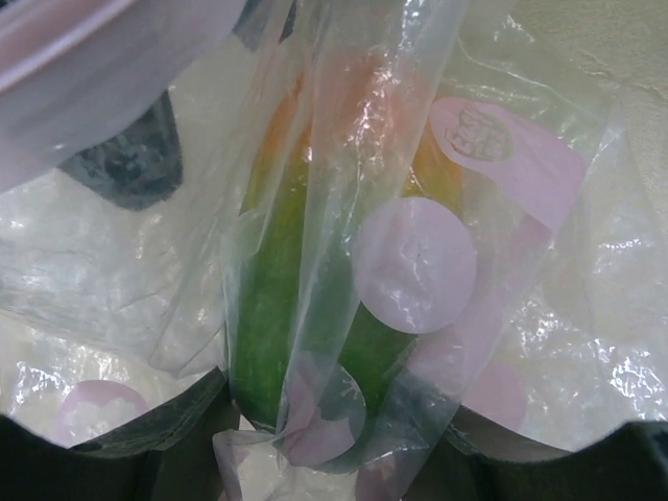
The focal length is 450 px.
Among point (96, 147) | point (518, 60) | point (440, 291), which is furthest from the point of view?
point (518, 60)

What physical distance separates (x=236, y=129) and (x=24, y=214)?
0.096 m

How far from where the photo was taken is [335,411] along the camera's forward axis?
0.315 ft

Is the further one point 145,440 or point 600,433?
point 600,433

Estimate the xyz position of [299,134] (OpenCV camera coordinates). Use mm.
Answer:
(-7, -24, 94)

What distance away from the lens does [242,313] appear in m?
0.101

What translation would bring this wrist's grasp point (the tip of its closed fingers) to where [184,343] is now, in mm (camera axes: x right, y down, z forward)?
(-54, -1, 33)

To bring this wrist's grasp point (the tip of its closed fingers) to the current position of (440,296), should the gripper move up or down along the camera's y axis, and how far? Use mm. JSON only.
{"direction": "up", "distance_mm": 28}

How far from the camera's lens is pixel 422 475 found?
95 mm

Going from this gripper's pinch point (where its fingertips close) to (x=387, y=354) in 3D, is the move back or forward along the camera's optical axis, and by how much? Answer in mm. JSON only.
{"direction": "back", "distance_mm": 51}

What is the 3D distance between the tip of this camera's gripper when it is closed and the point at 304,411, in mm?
49

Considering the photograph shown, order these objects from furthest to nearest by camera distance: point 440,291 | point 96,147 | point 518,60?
1. point 518,60
2. point 440,291
3. point 96,147

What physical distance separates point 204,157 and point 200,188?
0.012 meters

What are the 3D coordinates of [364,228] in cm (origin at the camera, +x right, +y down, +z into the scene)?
(0.6, -0.5, 9.2)

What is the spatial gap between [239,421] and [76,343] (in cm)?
10.5

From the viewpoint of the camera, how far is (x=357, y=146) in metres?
0.094

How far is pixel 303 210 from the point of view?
9.4 centimetres

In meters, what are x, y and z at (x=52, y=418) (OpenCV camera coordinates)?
(-0.123, 0.073, 0.192)

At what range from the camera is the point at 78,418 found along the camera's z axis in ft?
0.621

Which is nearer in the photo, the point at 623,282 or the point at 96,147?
the point at 96,147

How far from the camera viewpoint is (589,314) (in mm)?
168

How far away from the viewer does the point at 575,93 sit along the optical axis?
0.530 ft

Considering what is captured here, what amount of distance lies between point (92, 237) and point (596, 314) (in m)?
0.198

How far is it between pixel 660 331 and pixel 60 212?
23.8 centimetres

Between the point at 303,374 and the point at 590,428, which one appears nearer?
the point at 303,374

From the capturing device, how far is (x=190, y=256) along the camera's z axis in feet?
0.573

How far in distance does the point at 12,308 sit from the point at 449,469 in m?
0.196
